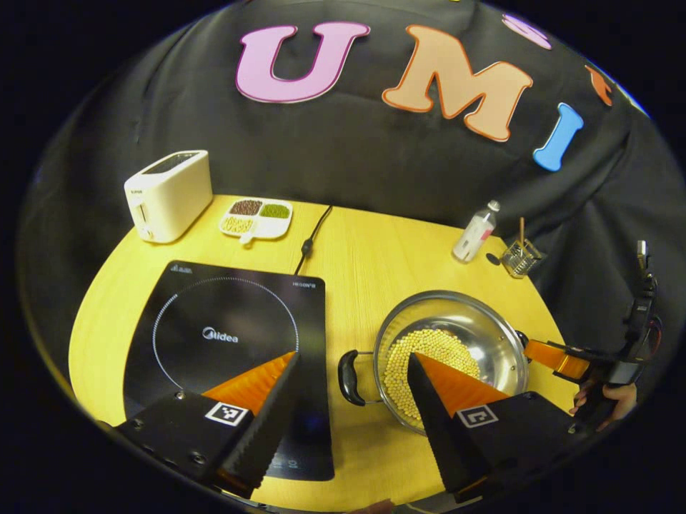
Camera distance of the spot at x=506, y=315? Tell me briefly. About 40.0 cm.
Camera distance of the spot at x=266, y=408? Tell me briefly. About 7.7 cm.
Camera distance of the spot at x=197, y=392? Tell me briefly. About 16.2 cm.
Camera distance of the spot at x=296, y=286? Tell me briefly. About 32.0 cm.
